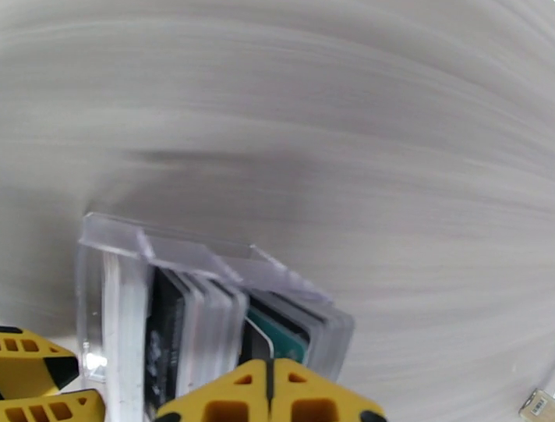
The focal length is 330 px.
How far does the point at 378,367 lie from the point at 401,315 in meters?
0.04

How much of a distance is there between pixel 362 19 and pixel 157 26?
11.8cm

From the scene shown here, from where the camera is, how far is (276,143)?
165 mm

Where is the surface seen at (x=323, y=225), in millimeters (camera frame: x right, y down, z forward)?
(24, 8, 173)

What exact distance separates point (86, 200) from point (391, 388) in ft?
0.74

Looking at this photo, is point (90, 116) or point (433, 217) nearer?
point (90, 116)

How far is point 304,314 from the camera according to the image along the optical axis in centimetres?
10.2

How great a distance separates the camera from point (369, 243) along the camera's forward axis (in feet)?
0.59

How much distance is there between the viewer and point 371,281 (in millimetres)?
182

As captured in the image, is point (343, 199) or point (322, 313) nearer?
point (322, 313)

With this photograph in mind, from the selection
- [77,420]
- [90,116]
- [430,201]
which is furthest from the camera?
[430,201]

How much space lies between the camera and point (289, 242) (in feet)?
0.56

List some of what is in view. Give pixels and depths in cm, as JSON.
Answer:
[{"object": "teal card", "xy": [281, 336], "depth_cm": 9.8}]

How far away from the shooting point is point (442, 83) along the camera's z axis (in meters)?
0.18

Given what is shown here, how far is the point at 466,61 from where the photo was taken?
18.0 centimetres

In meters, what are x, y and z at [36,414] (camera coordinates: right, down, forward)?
(-0.102, 0.086, 0.084)

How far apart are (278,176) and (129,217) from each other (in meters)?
0.08

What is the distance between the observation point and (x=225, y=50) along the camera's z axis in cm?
15.5
